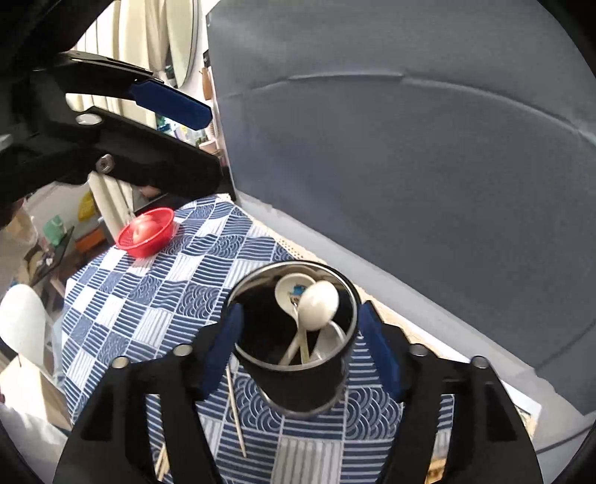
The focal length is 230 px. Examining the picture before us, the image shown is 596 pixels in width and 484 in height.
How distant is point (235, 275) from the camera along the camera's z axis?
1.372ft

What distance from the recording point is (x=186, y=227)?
0.559 m

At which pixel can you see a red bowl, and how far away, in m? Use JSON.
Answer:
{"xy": [149, 249], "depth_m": 0.458}

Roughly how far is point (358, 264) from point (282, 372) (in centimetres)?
31.2

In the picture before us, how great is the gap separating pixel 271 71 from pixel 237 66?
142 millimetres

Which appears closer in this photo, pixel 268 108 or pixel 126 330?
pixel 126 330

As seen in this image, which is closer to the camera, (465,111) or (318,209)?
(465,111)

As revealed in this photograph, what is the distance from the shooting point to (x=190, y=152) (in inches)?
2.45

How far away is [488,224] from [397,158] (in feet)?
0.460

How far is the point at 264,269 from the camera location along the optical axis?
0.197 meters

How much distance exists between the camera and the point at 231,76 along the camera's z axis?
1.420 ft

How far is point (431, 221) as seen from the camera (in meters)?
0.260

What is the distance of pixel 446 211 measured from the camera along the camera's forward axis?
0.769 ft

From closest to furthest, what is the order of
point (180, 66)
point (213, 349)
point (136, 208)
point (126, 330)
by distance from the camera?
point (213, 349), point (126, 330), point (136, 208), point (180, 66)

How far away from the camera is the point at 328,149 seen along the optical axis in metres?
0.342

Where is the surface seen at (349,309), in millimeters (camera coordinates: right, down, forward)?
(39, 46, 164)

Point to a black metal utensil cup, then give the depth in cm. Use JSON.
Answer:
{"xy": [298, 387], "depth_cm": 14.5}

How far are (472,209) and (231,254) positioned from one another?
0.433m

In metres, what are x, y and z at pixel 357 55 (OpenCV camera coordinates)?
(0.076, -0.245, 0.207)
